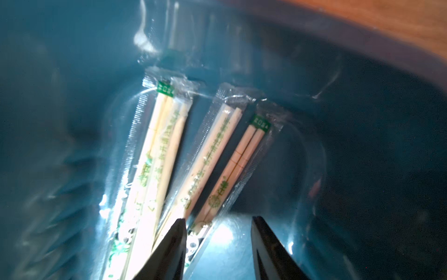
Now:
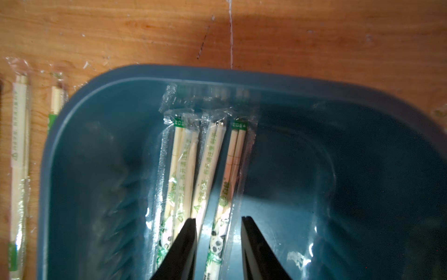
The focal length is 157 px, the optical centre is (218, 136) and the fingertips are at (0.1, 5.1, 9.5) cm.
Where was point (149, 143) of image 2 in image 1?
[113, 111]
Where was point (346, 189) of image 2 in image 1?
[336, 188]
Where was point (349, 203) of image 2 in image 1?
[338, 203]
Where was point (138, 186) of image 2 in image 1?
[91, 165]
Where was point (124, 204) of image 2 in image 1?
[68, 188]
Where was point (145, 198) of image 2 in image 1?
[102, 182]
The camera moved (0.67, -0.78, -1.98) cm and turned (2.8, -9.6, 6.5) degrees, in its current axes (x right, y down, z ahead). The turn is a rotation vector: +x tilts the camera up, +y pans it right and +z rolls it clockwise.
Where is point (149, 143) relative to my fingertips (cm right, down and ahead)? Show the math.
Match in image 1: (113, 111)
Lens distortion: small, but non-square pixels can throw off triangulation
Depth by eye ≈ 12.4 cm
Right of the camera = (x − centre x) × depth / focal length = (149 − 218) × 12.4 / 157 = -5.4 cm
Down from the camera = (y − centre y) × depth / focal length = (143 − 136) × 12.4 / 157 = 0.6 cm
From the fingertips = (right, down, depth) − fingertips = (-5.4, 0.6, 12.4) − (0.1, 5.1, 9.5) = (-5.5, -4.5, 2.9) cm
Between the fingers? no
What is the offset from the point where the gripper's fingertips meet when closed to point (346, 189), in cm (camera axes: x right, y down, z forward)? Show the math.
Match in image 1: (336, 188)
Lens distortion: small
With the camera's turn undone = (336, 188) rotated by (-2.8, 9.6, -6.5) degrees = (393, 188)
Shift in x = 393 − 346 = 47 px
Pixels from centre = 393 − 218 = 175 px
Depth = (focal length × move right − pixels from centre × move ahead) / shift = (157 × 0.67 − 175 × (-1.98)) / 47 = (105.19 − (-346.5)) / 47 = 451.69 / 47 = 9.6 cm
Right of the camera ≈ 7.8 cm
Down from the camera ≈ 3.0 cm
From the fingertips = (right, down, depth) − fingertips = (7.8, 3.0, 9.6) − (0.1, 5.1, 9.5) = (7.7, -2.1, 0.1) cm
Between the fingers? no
